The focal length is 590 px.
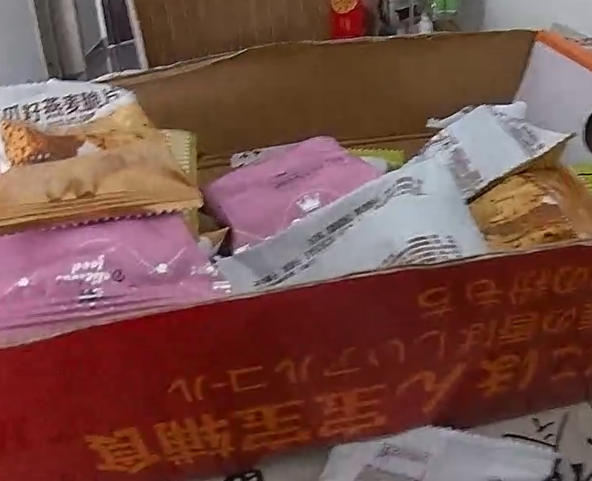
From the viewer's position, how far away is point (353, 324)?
0.137m

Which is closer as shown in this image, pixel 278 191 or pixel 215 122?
pixel 278 191

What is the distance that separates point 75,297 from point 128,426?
37 mm

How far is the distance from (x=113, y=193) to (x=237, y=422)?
0.069 meters

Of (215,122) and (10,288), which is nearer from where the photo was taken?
(10,288)

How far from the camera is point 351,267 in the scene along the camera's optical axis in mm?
173

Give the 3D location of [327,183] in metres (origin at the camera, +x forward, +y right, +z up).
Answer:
(0.223, 0.011, 0.021)

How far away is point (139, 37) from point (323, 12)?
35.7 cm

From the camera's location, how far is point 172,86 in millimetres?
326

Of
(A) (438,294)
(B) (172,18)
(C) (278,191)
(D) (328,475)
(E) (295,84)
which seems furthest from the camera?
(B) (172,18)

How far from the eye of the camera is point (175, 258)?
0.495 feet

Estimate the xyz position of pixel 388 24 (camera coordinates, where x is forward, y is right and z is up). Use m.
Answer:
(2.099, 0.311, 0.819)

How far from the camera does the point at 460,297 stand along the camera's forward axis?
0.447 ft

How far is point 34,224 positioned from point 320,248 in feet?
0.284

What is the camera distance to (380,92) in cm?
34.1

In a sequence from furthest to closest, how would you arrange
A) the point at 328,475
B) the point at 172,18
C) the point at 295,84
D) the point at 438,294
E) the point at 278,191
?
the point at 172,18 → the point at 295,84 → the point at 278,191 → the point at 328,475 → the point at 438,294

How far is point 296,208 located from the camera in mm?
214

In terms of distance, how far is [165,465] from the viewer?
160 mm

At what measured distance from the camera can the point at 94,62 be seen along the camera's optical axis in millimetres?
3793

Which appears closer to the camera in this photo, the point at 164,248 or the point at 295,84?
the point at 164,248

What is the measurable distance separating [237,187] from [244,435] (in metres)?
0.108

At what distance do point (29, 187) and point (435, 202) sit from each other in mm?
113

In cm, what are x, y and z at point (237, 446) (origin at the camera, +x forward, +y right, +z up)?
(15.9, -1.8, -5.7)
